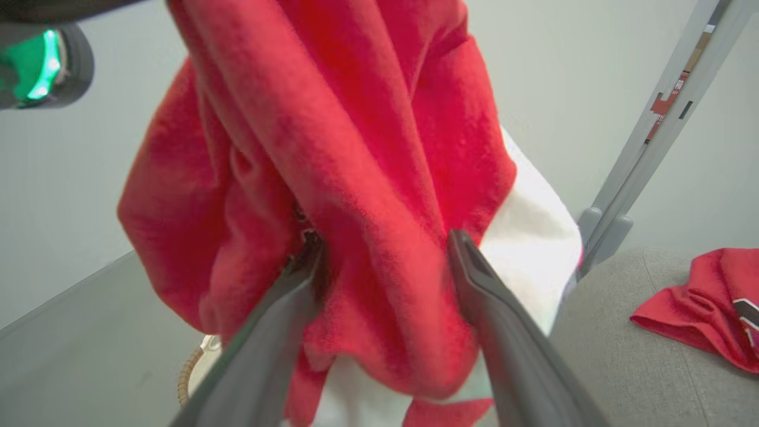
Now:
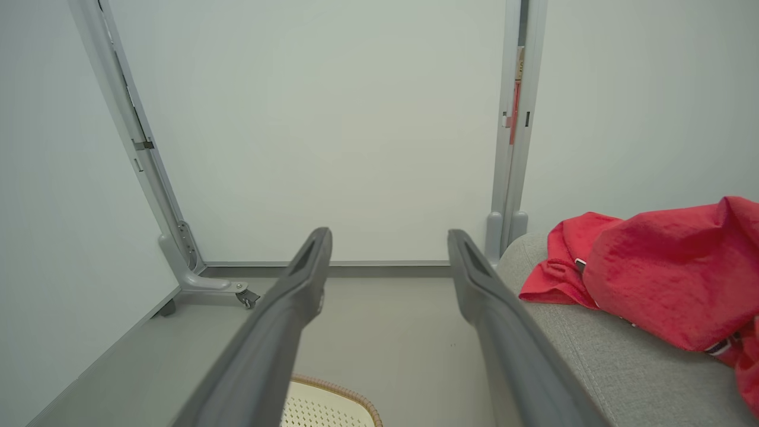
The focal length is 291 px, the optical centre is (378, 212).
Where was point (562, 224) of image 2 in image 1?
[722, 251]
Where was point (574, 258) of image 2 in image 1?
[734, 297]
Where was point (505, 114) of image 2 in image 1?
[660, 96]
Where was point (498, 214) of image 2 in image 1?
[598, 212]
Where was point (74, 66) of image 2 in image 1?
out of view
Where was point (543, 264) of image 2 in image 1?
[675, 291]
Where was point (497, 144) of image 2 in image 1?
[633, 130]
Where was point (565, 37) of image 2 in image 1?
out of view
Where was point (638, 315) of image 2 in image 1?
out of view
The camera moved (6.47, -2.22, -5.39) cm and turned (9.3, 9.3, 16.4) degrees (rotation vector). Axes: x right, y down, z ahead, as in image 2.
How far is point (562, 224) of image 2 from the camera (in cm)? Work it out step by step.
Same point in image 1: (722, 251)
Lens distortion: too large to triangulate
Depth ≈ 39.8 cm
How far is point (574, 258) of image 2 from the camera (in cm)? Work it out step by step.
Same point in image 1: (734, 297)
Lens distortion: too large to triangulate
Depth ≈ 34.9 cm
